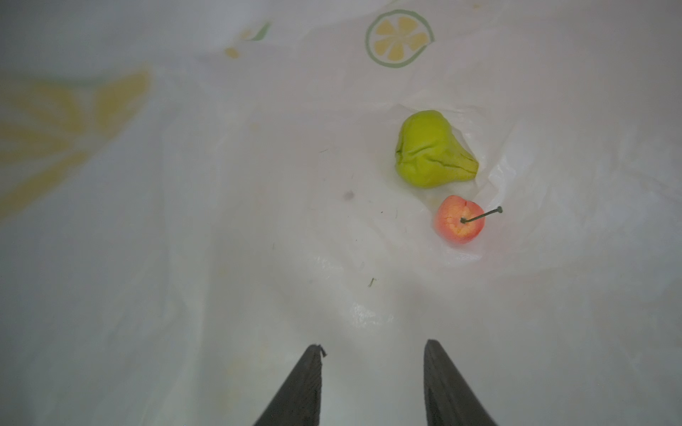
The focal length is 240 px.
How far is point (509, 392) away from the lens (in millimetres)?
174

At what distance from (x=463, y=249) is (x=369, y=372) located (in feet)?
0.423

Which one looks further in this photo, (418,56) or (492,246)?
(418,56)

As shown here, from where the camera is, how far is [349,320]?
0.665 ft

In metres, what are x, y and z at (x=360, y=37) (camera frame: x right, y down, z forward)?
(0.012, -0.237, 0.339)

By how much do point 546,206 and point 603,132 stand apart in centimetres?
13.2

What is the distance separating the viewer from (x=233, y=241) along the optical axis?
0.242 metres

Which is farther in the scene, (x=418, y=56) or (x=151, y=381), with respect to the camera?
(x=418, y=56)

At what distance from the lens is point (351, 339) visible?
19.6 centimetres

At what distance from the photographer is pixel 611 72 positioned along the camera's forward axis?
0.956 feet

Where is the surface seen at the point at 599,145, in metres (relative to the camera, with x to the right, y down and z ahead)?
(0.277, -0.073, 0.266)

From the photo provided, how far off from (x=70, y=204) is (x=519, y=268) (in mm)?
481

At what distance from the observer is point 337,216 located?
0.803 ft

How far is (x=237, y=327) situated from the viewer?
20.8cm

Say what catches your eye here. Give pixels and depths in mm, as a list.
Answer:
- green fruit (432, 151): 207 mm
- small red fruit (459, 224): 210 mm

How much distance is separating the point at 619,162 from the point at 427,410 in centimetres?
33.6

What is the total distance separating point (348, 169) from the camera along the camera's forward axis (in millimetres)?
268

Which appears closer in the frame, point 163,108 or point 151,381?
point 151,381
